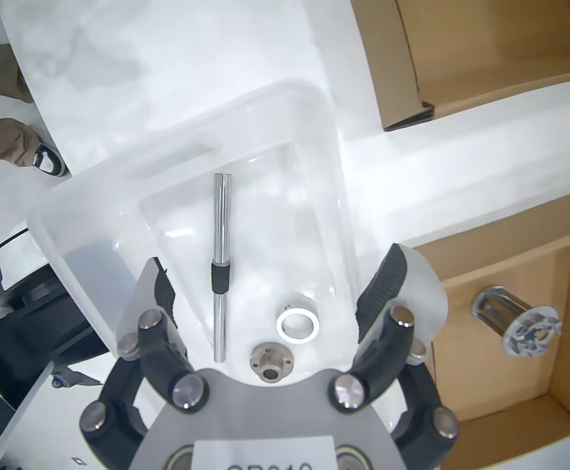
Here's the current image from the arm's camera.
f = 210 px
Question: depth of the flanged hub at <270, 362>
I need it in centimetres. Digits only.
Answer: 25.5

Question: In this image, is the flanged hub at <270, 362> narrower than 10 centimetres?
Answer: Yes.

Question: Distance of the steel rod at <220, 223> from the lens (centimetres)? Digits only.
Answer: 22.5

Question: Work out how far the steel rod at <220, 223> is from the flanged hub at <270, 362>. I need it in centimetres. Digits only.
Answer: 17.6

